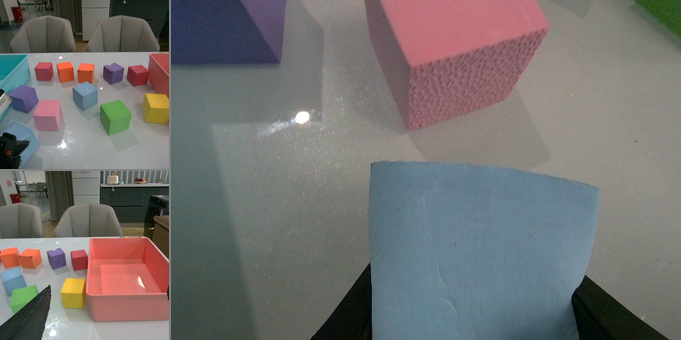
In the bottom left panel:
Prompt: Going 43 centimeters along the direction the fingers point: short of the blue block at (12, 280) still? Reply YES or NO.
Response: NO.

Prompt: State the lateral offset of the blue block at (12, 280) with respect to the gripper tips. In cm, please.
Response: Around 25.6 centimeters to the left.

